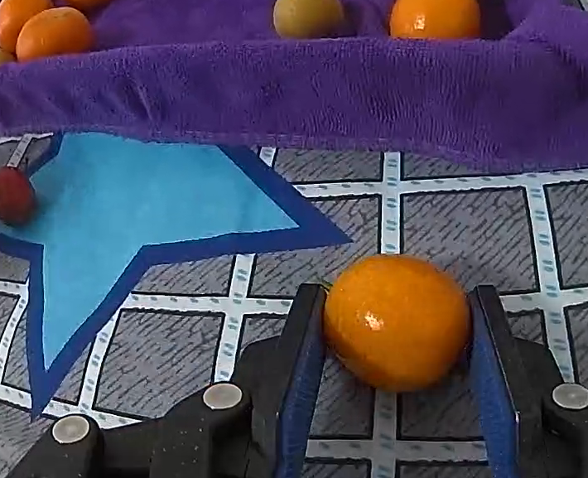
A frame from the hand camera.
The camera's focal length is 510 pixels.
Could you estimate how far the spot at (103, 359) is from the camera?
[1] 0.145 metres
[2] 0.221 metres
[1] 0.145 metres

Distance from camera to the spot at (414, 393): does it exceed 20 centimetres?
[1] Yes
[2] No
[2] No

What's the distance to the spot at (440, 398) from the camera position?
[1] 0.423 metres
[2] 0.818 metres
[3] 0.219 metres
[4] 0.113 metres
[4] 0.113 metres

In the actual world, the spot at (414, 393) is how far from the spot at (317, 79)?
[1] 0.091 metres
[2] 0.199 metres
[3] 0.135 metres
[1] 0.091 metres

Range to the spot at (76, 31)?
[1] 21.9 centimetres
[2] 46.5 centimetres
[1] 21.9 centimetres

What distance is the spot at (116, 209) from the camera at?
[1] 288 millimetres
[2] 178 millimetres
[2] 178 millimetres

